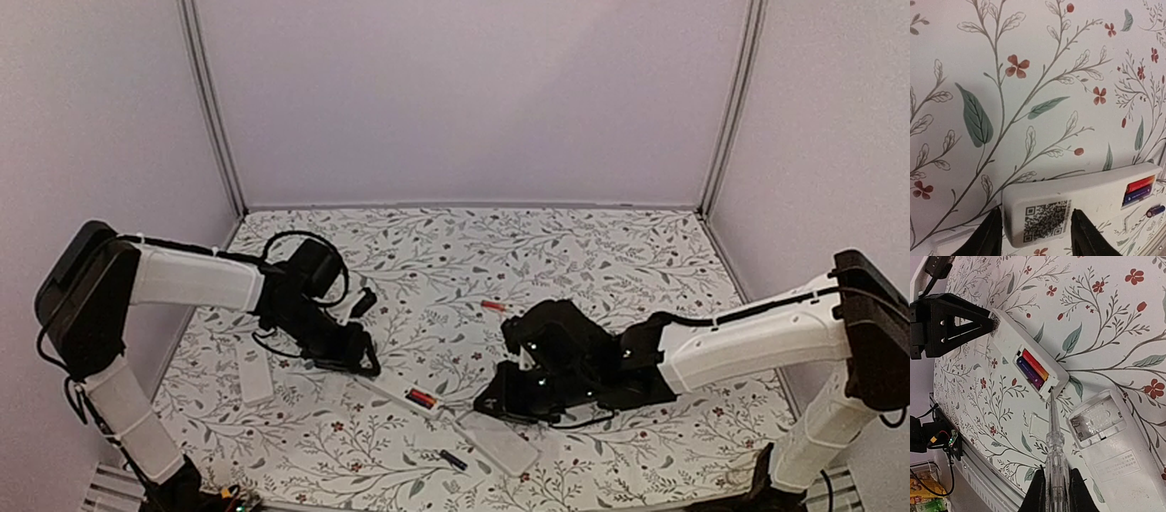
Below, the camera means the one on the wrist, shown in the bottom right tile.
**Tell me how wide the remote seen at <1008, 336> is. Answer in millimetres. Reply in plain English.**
The width of the remote seen at <1008, 336> is 36 mm.

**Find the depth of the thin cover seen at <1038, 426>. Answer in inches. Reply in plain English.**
The thin cover seen at <1038, 426> appears at a camera distance of 8 in.

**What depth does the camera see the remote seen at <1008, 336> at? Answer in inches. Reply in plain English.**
Seen from the camera, the remote seen at <1008, 336> lies at a depth of 8 in.

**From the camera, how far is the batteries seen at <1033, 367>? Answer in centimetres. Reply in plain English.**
The batteries seen at <1033, 367> is at a depth of 18 cm.

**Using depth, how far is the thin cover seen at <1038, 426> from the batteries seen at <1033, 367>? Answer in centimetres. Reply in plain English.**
distance from the thin cover seen at <1038, 426> to the batteries seen at <1033, 367> is roughly 7 cm

